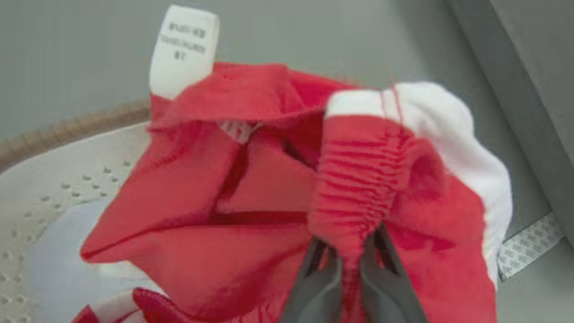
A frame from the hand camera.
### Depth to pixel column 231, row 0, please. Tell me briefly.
I'd estimate 45.5 cm.

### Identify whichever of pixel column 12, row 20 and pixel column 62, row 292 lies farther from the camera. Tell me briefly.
Pixel column 12, row 20 sits farther back.

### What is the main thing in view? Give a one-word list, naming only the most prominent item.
Clothing

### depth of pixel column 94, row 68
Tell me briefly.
I'd estimate 39.1 cm.

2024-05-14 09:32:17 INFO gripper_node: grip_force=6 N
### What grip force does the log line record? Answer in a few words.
6 N

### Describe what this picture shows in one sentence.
A dark two-fingered gripper is at a bunched-up red and white garment with a white label, with a pale perforated surface to the left and a grey surface behind.

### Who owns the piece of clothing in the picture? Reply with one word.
Unknown

